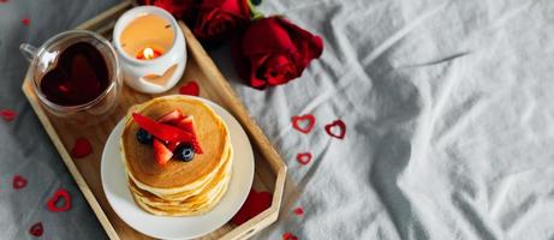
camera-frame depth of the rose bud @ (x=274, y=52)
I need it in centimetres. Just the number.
93.9
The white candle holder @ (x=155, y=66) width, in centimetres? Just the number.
6.4
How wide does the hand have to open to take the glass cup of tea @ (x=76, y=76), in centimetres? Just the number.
8.9
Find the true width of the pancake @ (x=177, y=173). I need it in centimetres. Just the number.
10.7
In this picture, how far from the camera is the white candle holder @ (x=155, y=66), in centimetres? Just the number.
90.2
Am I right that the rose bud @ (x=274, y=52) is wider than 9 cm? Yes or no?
No.
